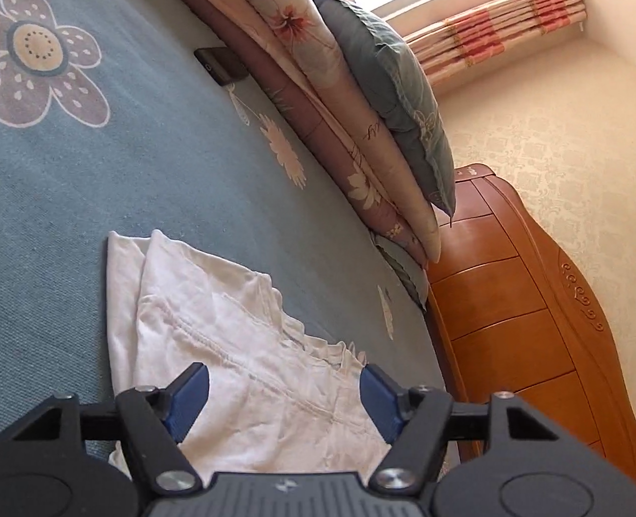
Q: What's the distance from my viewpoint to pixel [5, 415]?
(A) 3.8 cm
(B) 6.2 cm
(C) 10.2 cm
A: (C) 10.2 cm
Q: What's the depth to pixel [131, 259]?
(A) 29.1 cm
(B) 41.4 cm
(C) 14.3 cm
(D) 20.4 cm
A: (D) 20.4 cm
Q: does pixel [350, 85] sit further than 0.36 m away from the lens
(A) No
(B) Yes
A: (B) Yes
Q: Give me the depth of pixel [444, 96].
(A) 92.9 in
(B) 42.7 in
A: (A) 92.9 in
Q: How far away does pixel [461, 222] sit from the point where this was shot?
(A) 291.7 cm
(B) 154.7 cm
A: (B) 154.7 cm
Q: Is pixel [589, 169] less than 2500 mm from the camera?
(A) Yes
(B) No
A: (A) Yes
